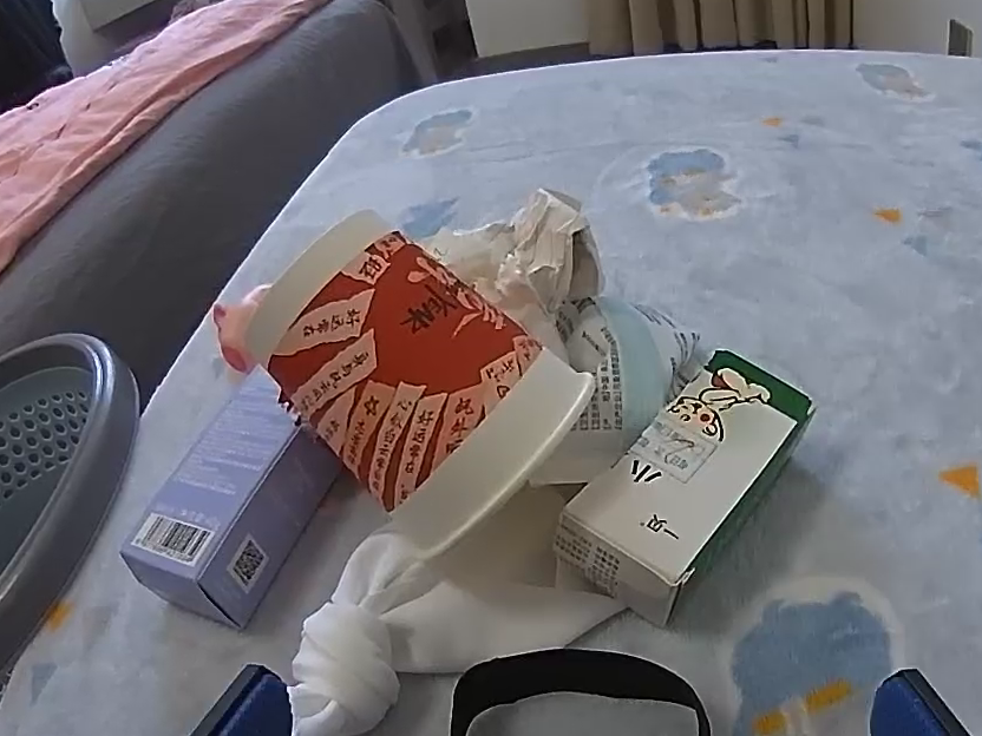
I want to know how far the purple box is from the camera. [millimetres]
215 mm
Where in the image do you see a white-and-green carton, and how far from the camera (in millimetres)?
column 683, row 483, 195 mm
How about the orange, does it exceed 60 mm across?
not in frame
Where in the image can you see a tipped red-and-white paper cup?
column 412, row 388
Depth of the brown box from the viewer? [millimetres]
not in view
